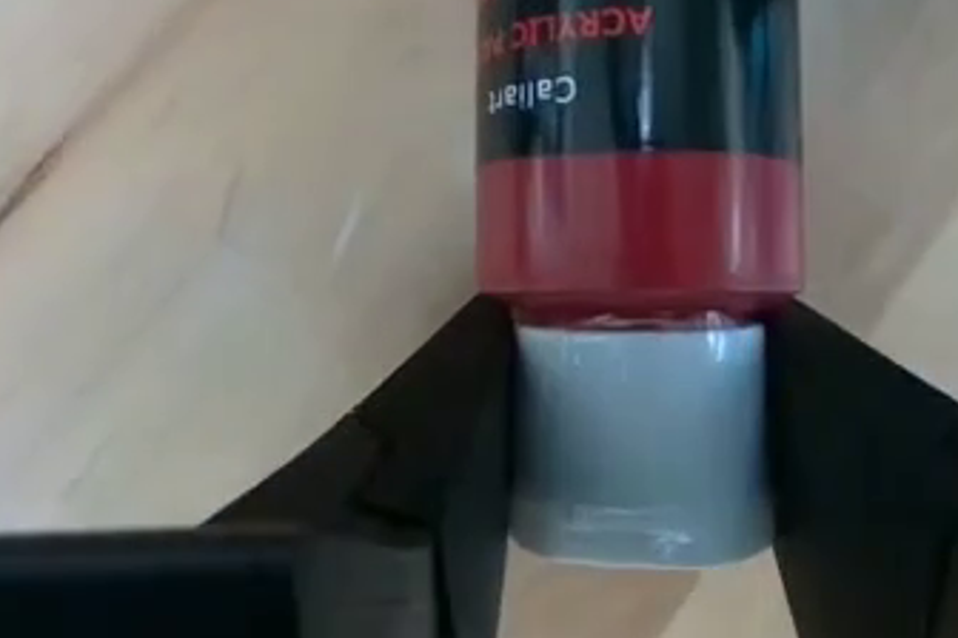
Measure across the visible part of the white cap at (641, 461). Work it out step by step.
True size: about 2.2 cm
Opposite edges: (641, 331), (641, 565)
Size in the image = 565 - 331 = 234 px
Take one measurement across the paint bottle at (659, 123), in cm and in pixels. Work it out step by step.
True size: about 3.1 cm
Opposite edges: (480, 123), (796, 123)
Size in the image = 796 - 480 = 316 px
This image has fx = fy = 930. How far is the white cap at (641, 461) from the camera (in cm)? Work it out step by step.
Distance from the camera = focal length * true size / size in the image = 930 * 2.2 / 234 = 8.7 cm
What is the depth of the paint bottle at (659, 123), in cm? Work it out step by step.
Distance from the camera = focal length * true size / size in the image = 930 * 3.1 / 316 = 9.1 cm
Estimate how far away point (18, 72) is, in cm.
11.5
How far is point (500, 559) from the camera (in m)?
0.088
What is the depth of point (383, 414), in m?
0.074
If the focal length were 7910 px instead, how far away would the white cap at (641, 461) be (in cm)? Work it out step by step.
Distance from the camera = focal length * true size / size in the image = 7910 * 2.2 / 234 = 74.4 cm
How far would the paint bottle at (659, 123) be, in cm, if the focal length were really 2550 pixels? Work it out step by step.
Distance from the camera = focal length * true size / size in the image = 2550 * 3.1 / 316 = 25.0 cm
